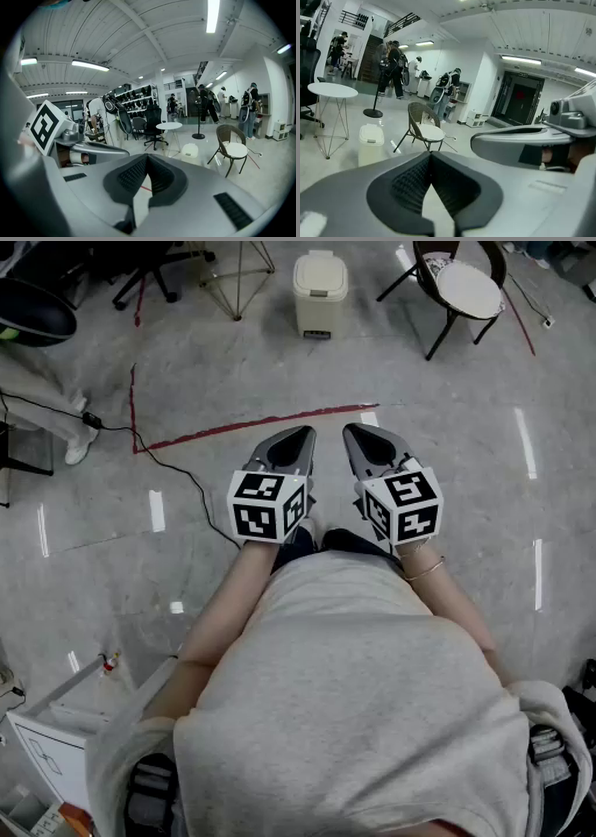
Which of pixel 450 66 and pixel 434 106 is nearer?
pixel 434 106

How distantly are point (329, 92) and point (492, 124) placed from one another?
5.481 m

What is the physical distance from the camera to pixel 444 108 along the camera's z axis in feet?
9.419

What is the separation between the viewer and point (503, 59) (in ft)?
12.881

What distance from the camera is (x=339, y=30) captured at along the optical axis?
10.429 ft

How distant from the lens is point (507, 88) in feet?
17.322

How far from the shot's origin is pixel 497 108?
542.0 cm

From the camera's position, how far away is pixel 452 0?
5.106 ft

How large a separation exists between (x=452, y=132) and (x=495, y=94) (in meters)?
3.239

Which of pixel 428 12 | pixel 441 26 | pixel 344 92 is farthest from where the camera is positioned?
pixel 441 26

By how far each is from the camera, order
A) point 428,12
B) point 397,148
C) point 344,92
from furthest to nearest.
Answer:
point 428,12 > point 397,148 > point 344,92

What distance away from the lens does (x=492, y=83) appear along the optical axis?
4109 mm

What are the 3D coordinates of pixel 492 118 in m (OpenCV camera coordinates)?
(2.103, 0.055, 5.277)

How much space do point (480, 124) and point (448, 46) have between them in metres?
3.072

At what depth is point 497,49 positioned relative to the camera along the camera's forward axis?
129.56 inches

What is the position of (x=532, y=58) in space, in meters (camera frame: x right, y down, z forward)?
(2.637, -1.663, 2.693)

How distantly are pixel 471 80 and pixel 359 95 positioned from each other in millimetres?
2971

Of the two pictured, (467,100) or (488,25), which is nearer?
(488,25)

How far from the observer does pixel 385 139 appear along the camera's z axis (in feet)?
4.940

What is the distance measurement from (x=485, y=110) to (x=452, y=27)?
11.316 feet

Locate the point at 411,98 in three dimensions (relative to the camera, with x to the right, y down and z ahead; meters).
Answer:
(-1.169, -0.611, 3.391)

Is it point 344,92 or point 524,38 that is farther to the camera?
point 524,38

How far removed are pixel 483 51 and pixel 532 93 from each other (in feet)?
13.166
